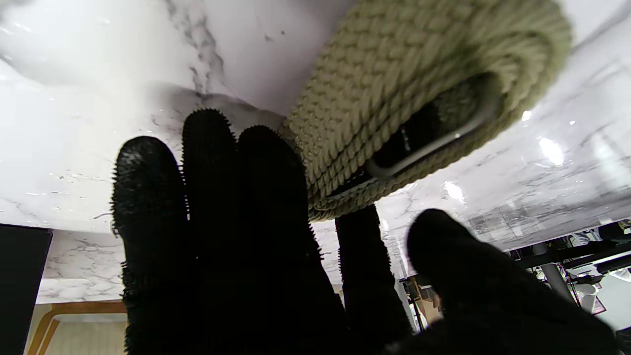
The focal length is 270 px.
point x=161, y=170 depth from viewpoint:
8.1 cm
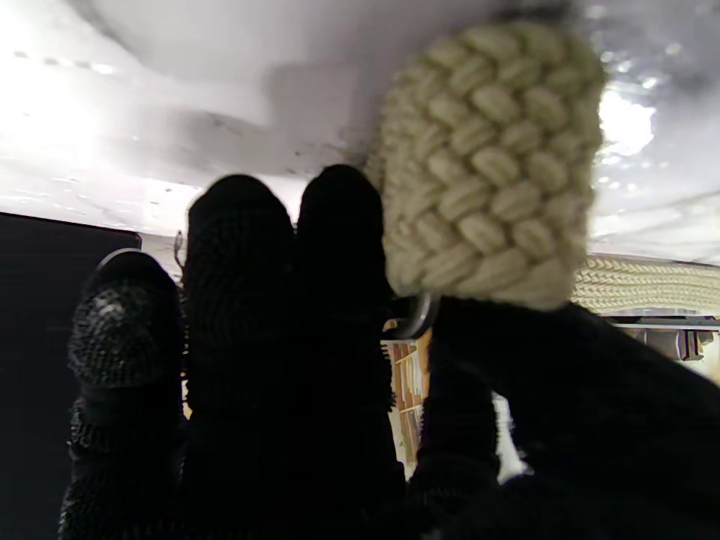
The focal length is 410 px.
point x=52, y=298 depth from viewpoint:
15.5 cm
